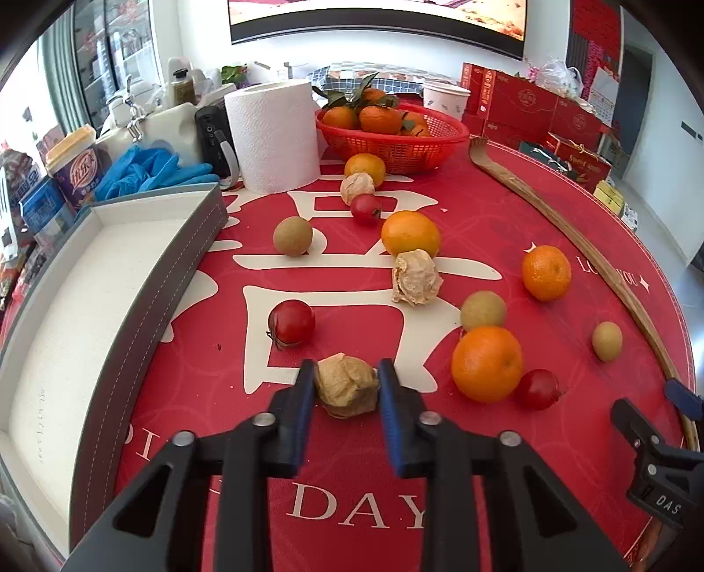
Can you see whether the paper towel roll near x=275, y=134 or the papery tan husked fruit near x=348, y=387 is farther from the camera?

the paper towel roll

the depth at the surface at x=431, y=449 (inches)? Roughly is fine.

3 in

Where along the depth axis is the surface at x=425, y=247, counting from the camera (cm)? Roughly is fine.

15 cm

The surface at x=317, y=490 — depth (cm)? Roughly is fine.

10 cm

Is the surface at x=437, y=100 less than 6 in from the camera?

no

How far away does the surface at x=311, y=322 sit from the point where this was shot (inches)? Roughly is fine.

5 in

